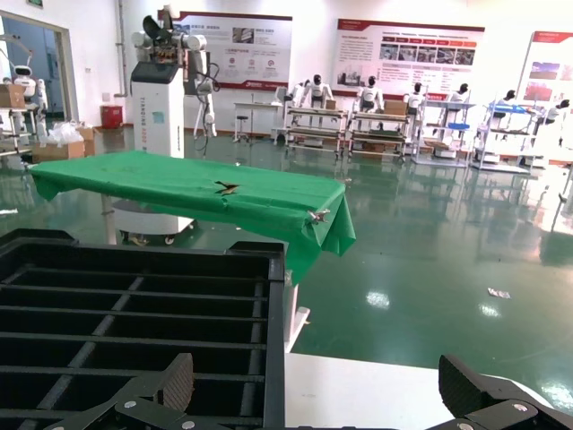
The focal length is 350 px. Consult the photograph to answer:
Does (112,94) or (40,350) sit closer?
(40,350)

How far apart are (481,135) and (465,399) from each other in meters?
6.424

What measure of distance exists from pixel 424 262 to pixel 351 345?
114.1cm

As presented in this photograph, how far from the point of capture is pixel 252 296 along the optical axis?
426 millimetres

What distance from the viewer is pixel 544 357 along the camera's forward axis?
165.7cm

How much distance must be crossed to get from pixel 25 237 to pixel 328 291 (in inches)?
69.80

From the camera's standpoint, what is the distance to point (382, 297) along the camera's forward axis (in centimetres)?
206.1

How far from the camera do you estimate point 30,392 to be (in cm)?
28.2

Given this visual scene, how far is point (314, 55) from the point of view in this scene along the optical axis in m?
6.066

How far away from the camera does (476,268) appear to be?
8.193ft

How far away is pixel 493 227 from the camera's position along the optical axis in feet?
10.925

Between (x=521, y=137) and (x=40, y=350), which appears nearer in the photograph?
(x=40, y=350)

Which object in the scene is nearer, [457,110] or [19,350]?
[19,350]

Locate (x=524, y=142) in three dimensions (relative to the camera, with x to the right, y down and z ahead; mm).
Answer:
(3761, -1143, 5484)

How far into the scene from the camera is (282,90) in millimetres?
6124

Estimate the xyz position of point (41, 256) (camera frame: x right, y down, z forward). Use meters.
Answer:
(-0.319, 0.054, 0.456)

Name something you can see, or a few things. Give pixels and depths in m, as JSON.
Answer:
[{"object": "container", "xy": [135, 305], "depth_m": 0.399}]

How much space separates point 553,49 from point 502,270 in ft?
16.203
